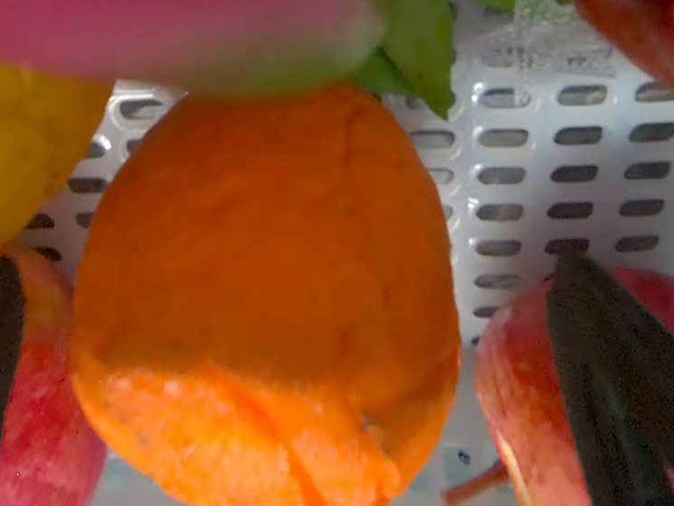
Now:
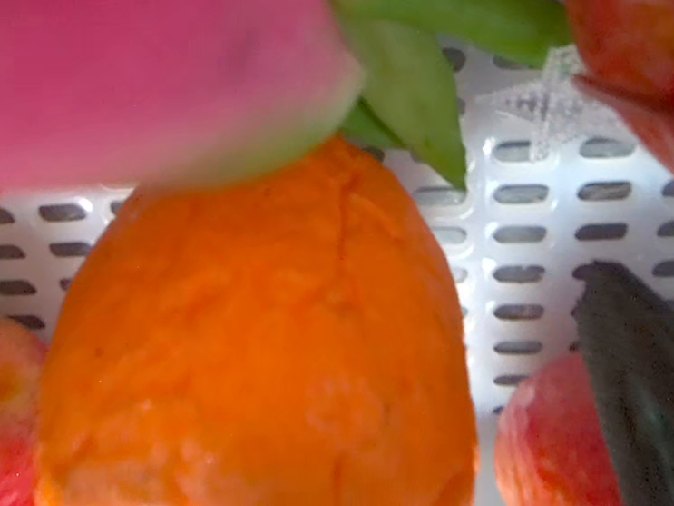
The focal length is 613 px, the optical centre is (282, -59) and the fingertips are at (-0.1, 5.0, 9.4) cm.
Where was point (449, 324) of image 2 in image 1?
[438, 237]
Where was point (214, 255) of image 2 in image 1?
[236, 165]
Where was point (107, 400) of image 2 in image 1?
[142, 286]
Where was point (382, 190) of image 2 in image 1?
[382, 123]
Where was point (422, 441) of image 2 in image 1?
[415, 325]
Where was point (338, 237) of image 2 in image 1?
[344, 156]
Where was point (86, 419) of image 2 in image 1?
[124, 302]
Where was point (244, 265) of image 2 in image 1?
[263, 173]
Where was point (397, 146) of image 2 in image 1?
[399, 90]
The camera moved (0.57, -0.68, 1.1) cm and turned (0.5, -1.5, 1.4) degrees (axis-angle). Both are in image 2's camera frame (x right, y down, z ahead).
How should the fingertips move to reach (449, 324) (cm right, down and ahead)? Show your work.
In image 1: (438, 237)
Lens distortion: small
With the camera's turn undone = (438, 237) rotated by (-0.5, 1.5, -1.4) degrees = (463, 242)
Parallax in y = 242 − 324 = -82 px
Pixels from centre = 242 − (-59) = 301 px
Depth = (focal length × move down − pixels from centre × move ahead) ÷ parallax = (613 × (-0.68) − 301 × 1.1) ÷ (-82) = (-416.84 − 331.1) ÷ (-82) = -747.94 ÷ (-82) = 9.1 cm
Right of the camera ≈ 2.5 cm
Down from the camera ≈ 5.3 cm
Offset = (right, down, depth) − fingertips = (2.5, 5.3, 9.1) − (-0.1, 5.0, 9.4) = (2.6, 0.3, -0.3) cm
Between the fingers? maybe
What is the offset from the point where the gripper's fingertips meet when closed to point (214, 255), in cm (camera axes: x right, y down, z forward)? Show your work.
In image 1: (236, 165)
Lens distortion: small
With the camera's turn undone = (236, 165) rotated by (-0.5, 1.5, -1.4) degrees = (258, 172)
Parallax in y = 172 − 255 = -83 px
Pixels from centre = 172 − (-59) = 231 px
Depth = (focal length × move down − pixels from centre × move ahead) ÷ parallax = (613 × (-0.68) − 231 × 1.1) ÷ (-83) = (-416.84 − 254.1) ÷ (-83) = -670.94 ÷ (-83) = 8.1 cm
Right of the camera ≈ -0.9 cm
Down from the camera ≈ 3.9 cm
Offset = (right, down, depth) − fingertips = (-0.9, 3.9, 8.1) − (-0.1, 5.0, 9.4) = (-0.8, -1.1, -1.3) cm
Between the fingers? maybe
